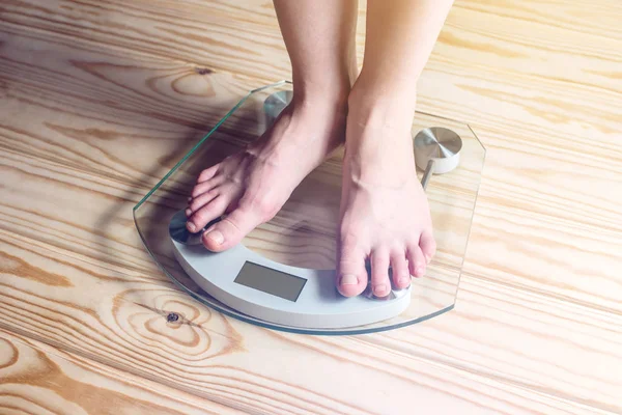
The scale's glass platform has a width of 33 centimeters.
The digital scale at (290, 281) is approximately 31 centimeters in width.
